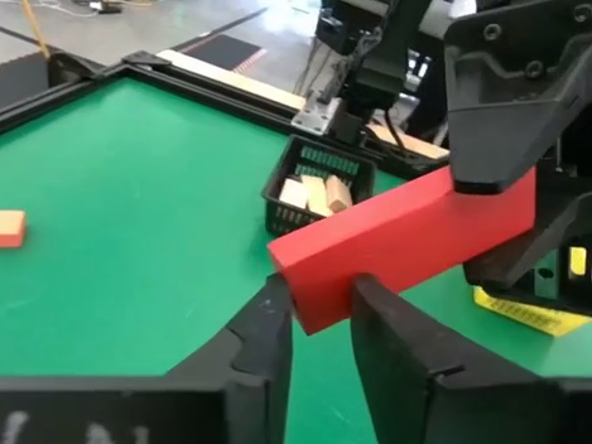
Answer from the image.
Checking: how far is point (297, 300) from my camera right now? 4.0in
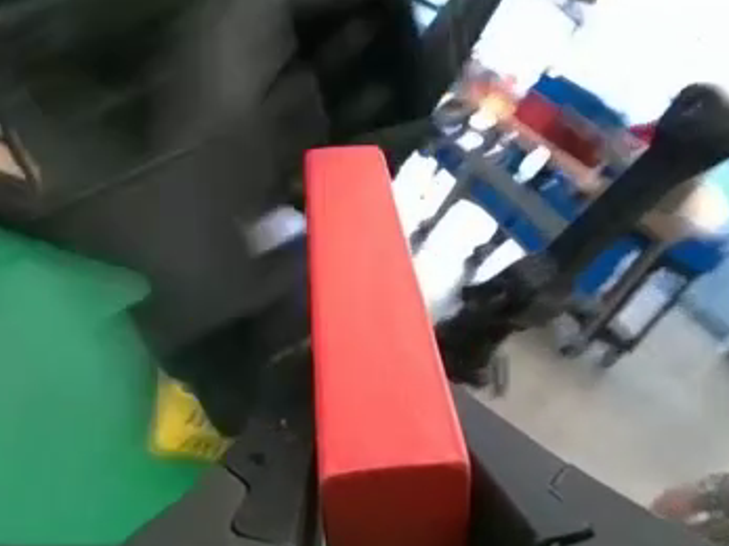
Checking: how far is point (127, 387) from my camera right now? 18.4in
